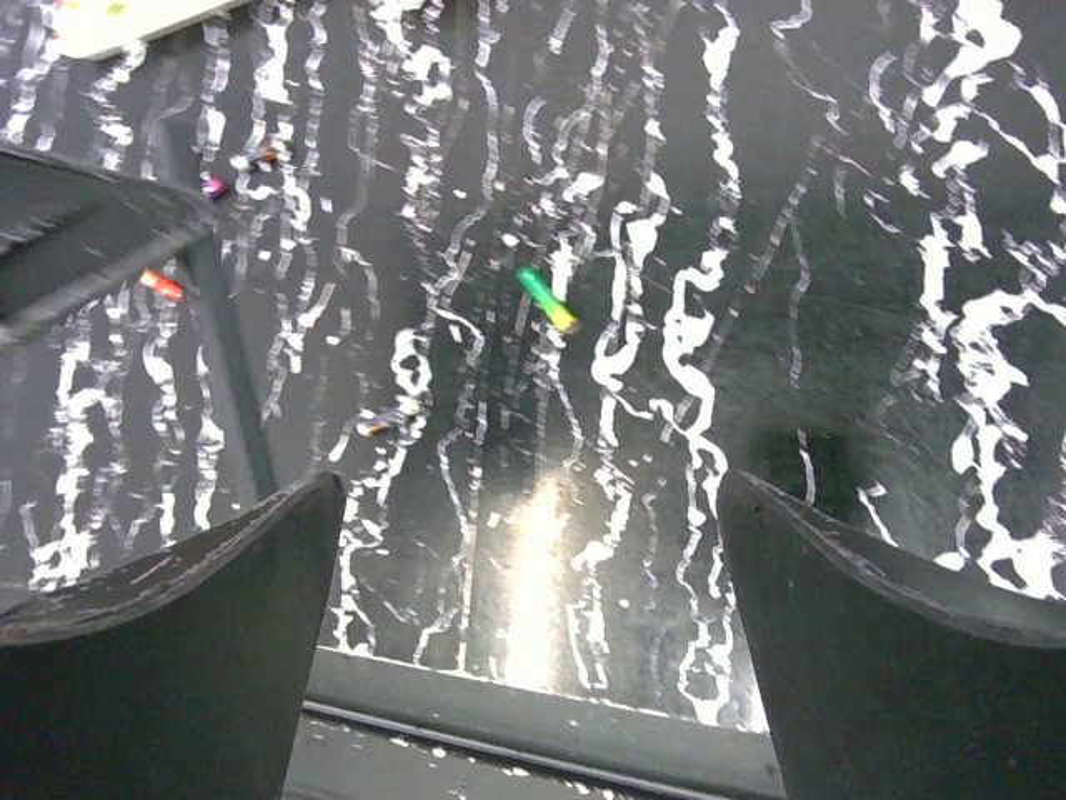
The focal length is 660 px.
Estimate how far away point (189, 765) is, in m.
0.083
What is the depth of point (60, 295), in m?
0.195
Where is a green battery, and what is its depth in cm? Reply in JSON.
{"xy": [545, 300], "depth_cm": 37.1}
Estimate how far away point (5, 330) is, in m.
0.180
